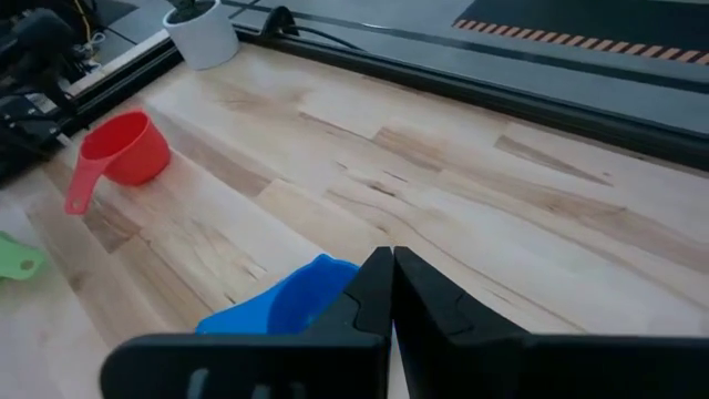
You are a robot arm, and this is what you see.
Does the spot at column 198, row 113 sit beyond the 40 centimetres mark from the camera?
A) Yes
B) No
A
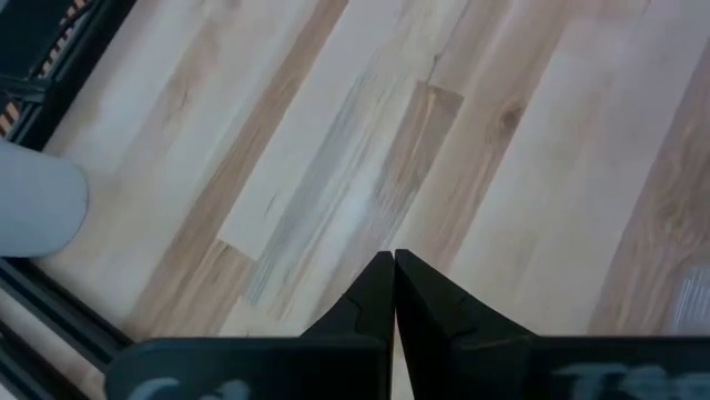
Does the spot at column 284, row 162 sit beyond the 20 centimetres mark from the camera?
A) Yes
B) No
A
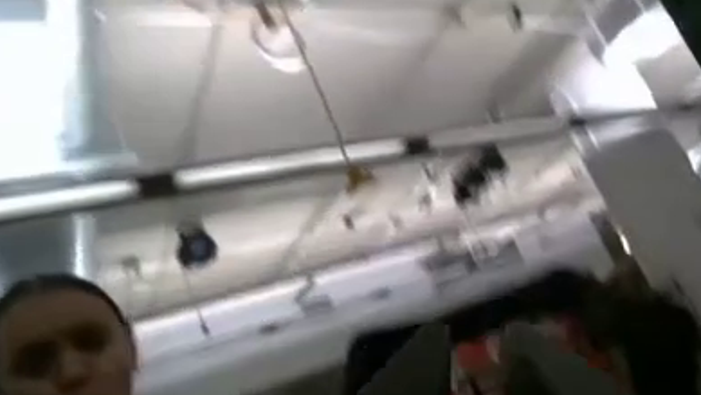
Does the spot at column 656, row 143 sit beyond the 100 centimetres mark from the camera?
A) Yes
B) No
A
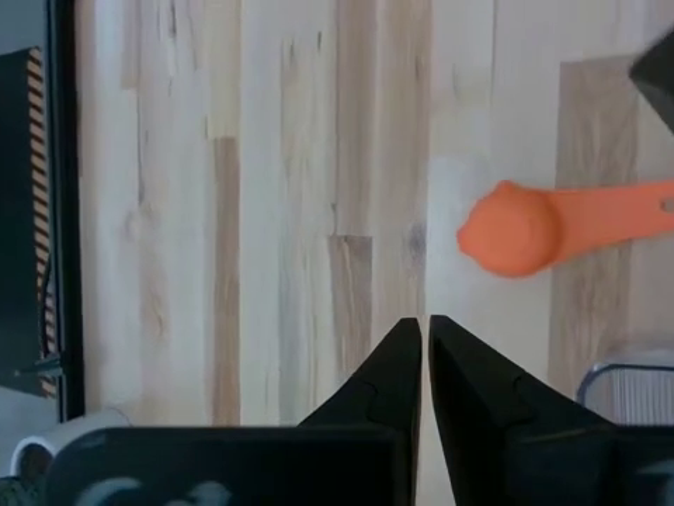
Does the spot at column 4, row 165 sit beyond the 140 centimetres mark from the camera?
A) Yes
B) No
A
